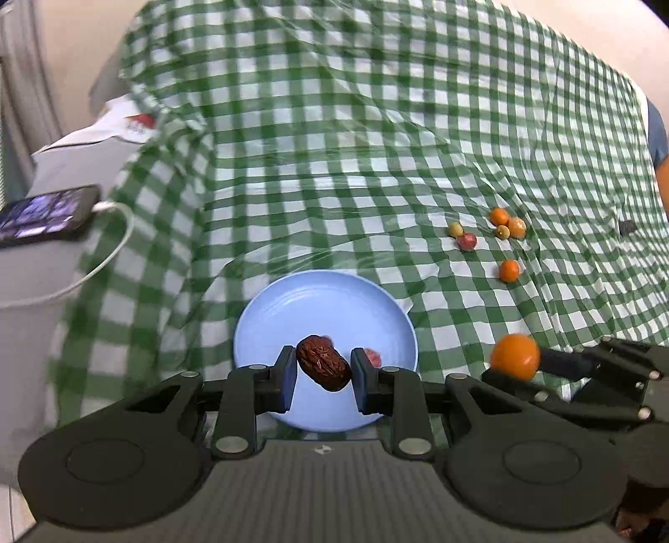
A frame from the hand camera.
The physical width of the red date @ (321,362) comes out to 0.02 m.
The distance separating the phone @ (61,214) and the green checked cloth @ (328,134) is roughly 0.50 m.
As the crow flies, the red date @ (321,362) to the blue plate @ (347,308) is 0.24 m.
